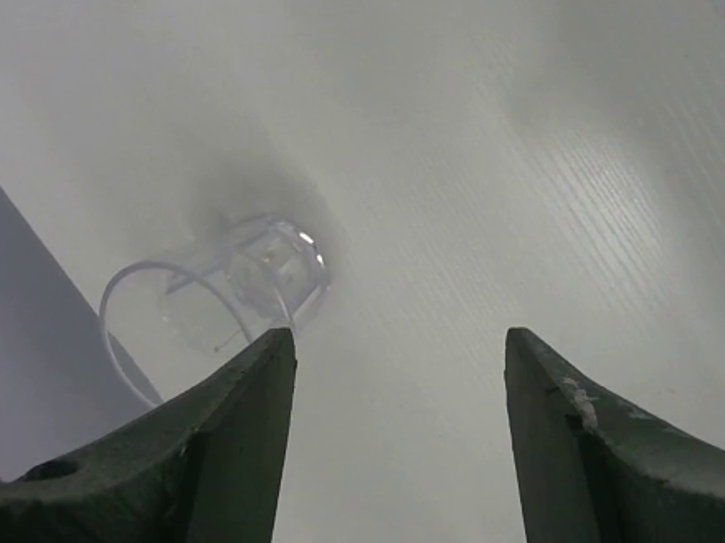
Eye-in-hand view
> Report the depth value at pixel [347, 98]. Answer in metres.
Depth: 0.307 m.
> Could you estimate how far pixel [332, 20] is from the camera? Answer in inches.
Pixel [332, 20] sits about 11.6 in away.
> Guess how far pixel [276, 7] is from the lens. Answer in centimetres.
I'd say 30.3 cm.
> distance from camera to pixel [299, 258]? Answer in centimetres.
I'd say 34.4 cm.
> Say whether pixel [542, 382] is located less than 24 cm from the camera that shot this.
Yep.
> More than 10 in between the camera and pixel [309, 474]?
Yep.
